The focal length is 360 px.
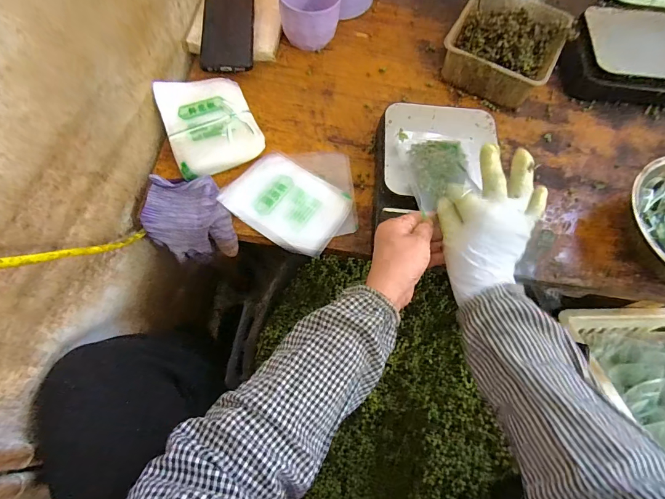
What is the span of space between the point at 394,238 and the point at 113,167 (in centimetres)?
34.1

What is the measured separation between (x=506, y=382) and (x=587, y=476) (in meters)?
0.080

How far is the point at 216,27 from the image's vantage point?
57.6 cm

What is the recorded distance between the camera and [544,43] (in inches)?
22.38

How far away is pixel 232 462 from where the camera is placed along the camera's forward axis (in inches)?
9.50

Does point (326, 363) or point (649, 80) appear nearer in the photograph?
point (326, 363)

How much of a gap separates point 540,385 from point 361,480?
36.7cm

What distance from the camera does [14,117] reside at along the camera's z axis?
283mm

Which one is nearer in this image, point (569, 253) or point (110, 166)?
point (110, 166)

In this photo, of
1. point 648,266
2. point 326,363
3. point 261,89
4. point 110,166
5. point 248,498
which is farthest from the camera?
point 261,89

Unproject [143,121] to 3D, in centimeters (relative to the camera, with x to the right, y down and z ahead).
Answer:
(-24.7, -16.5, 47.7)

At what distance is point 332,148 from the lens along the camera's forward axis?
0.521 meters

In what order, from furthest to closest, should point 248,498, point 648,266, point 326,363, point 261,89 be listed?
point 261,89, point 648,266, point 326,363, point 248,498

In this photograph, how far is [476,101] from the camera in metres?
0.579

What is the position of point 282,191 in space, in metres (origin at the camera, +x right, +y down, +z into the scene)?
(-0.066, -0.073, 0.474)

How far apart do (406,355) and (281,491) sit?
0.347 m

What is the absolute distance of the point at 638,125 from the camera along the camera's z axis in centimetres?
58.3

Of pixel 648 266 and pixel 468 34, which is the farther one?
pixel 468 34

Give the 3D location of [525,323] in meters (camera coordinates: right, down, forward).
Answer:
(0.170, 0.066, 0.321)

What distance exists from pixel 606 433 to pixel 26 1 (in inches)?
20.89

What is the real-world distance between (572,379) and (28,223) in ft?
1.563

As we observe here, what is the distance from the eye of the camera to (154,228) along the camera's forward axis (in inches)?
17.78

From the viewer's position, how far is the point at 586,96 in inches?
23.04
